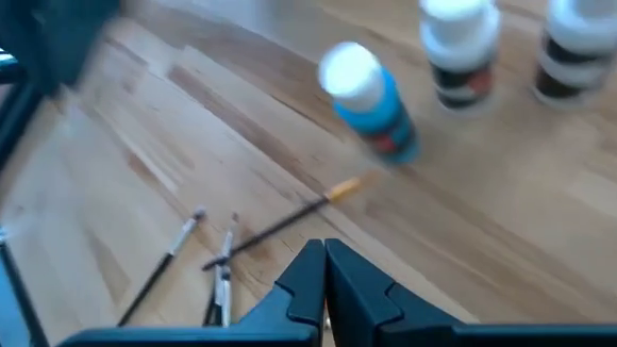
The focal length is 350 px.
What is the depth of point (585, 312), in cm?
17.9
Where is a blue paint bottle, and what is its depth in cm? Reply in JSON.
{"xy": [359, 83], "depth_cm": 15.8}
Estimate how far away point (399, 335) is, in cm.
5.2
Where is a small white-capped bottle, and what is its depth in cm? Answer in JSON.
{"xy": [461, 21], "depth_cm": 14.8}
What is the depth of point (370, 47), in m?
0.272
